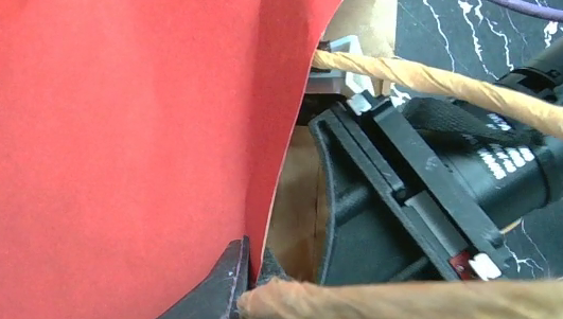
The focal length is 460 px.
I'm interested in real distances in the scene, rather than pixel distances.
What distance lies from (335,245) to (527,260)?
0.896 ft

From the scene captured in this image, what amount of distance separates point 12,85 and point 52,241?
0.203ft

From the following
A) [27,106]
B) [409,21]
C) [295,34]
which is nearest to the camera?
[295,34]

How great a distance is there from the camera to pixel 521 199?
0.183 metres

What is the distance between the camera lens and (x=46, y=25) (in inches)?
6.81

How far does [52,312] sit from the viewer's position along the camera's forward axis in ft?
0.520

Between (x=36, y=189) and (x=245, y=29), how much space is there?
0.315 ft

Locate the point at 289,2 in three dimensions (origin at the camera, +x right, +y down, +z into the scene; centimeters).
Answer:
(0.2, -5.0, 15.2)

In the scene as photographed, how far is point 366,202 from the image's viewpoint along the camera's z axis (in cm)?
18.6

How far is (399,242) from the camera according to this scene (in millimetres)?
182

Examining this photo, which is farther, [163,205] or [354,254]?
[354,254]

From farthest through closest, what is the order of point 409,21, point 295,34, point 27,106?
1. point 409,21
2. point 27,106
3. point 295,34

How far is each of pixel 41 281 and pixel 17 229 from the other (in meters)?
0.022

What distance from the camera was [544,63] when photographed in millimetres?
199

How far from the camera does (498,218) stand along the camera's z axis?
0.182m

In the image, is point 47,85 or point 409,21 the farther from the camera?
point 409,21

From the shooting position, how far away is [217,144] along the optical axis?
15.7 centimetres

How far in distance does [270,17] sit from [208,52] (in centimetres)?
2.5

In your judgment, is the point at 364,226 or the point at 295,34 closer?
the point at 295,34

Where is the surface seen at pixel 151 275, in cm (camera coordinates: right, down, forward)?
(-4.5, 4.0, 15.4)

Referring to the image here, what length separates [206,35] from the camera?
0.164 m

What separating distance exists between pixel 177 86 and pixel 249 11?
0.036 m

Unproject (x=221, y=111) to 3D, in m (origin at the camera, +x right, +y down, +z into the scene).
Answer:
(-0.021, -0.016, 0.159)
